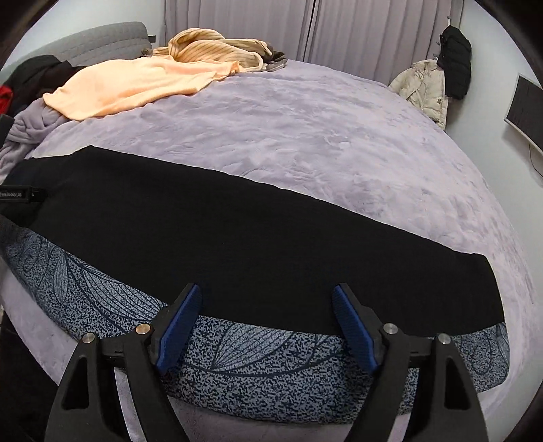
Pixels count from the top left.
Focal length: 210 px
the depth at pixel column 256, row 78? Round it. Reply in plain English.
The estimated depth of pixel column 256, row 78 from the camera is 52cm.

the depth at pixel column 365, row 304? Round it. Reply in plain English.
The estimated depth of pixel column 365, row 304 from the camera is 11cm.

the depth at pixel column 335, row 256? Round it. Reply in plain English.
The estimated depth of pixel column 335, row 256 from the camera is 13cm.

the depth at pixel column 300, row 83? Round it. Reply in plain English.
The estimated depth of pixel column 300, row 83 from the camera is 52cm.

